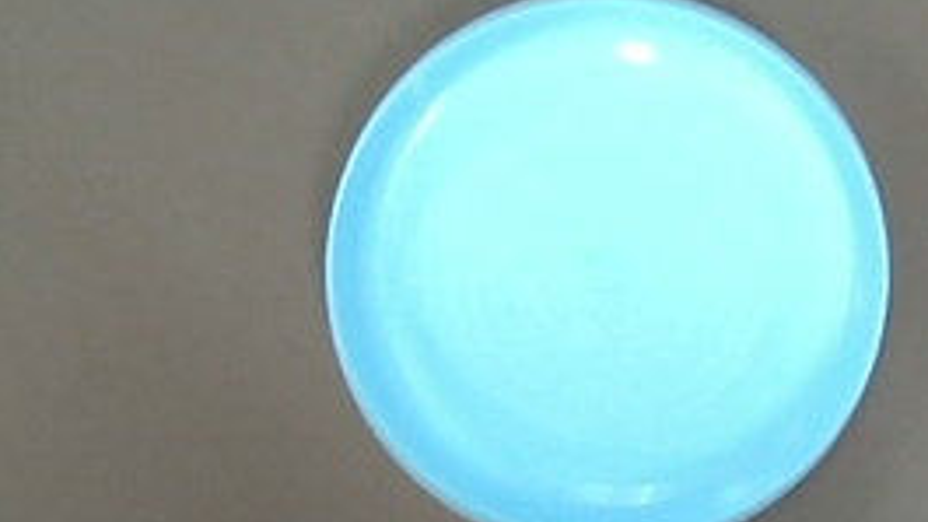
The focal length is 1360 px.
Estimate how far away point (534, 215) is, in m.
0.46
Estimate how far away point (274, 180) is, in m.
0.46
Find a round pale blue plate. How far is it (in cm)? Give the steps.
Location: (607, 239)
Endpoints: (327, 271), (887, 271)
Apparent span = 887 - 327 = 560 px
True span: about 18.6 cm
Distance = focal length * true span / apparent span = 1360 * 18.6 / 560 = 45.2 cm
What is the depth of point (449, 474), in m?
0.47
